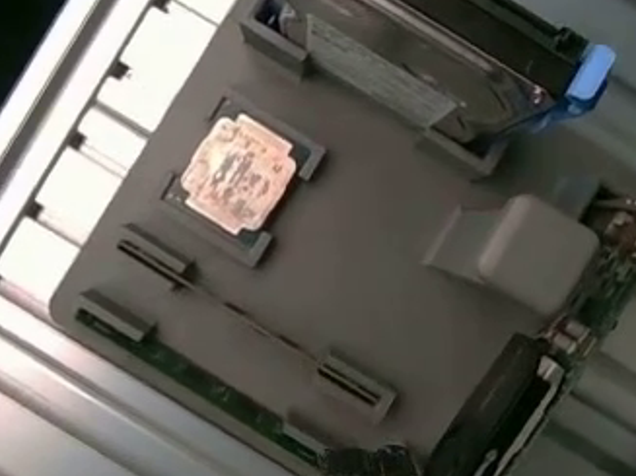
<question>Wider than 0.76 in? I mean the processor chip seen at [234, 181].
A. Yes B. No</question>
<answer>A. Yes</answer>
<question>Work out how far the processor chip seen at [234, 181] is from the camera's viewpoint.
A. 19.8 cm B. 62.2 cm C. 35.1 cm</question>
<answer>C. 35.1 cm</answer>
